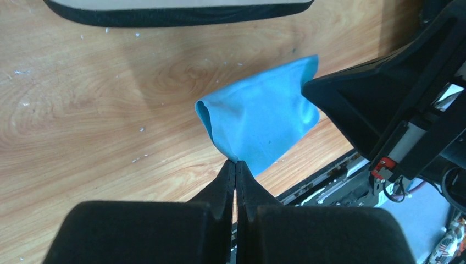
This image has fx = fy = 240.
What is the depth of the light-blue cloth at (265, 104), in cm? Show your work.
Real size ≈ 6.2 cm
Opposite edges: (252, 76), (287, 149)
Apparent size = √((287 - 252)² + (149 - 76)²) = 81 px
Depth = focal length × real size / apparent size = 240 × 6.2 / 81 = 18.4 cm
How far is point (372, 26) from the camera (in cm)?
26.6
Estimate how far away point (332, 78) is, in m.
0.172
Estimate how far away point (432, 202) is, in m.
0.579
